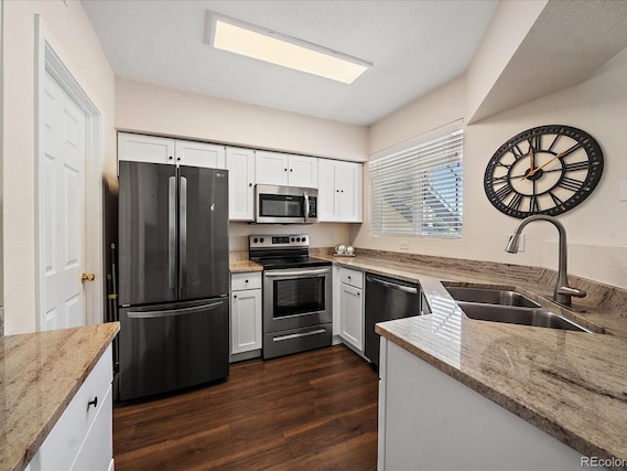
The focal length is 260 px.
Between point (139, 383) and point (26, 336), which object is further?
point (139, 383)

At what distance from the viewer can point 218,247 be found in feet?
6.86

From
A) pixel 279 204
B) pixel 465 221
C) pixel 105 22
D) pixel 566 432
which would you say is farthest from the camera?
pixel 279 204

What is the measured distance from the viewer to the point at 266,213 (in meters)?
2.73

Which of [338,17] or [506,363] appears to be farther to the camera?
[338,17]

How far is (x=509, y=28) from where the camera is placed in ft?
4.66

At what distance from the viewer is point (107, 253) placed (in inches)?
76.6

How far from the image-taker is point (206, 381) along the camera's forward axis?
2.01 meters

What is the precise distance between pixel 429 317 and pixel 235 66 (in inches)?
88.9

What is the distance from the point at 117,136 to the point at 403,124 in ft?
9.12

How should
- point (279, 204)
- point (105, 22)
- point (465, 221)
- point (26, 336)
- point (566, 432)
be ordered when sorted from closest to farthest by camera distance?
point (566, 432) < point (26, 336) < point (105, 22) < point (465, 221) < point (279, 204)

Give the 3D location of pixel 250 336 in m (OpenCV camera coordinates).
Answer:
(-0.59, 0.94, 2.41)

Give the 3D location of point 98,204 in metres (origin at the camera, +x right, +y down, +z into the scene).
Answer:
(-1.54, -0.22, 1.78)

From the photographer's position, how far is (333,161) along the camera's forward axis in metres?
3.24

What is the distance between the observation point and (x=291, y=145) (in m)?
2.92

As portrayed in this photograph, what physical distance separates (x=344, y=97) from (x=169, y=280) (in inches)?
91.1

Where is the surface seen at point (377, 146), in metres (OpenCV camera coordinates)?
(0.76, -1.09, 3.25)

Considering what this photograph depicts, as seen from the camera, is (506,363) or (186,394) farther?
(186,394)

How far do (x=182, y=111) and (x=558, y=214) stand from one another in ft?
9.90

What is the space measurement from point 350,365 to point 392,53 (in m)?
2.57

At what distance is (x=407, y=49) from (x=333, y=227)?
2080 millimetres

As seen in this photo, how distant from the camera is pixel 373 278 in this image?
2.34 metres

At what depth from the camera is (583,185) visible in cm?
160
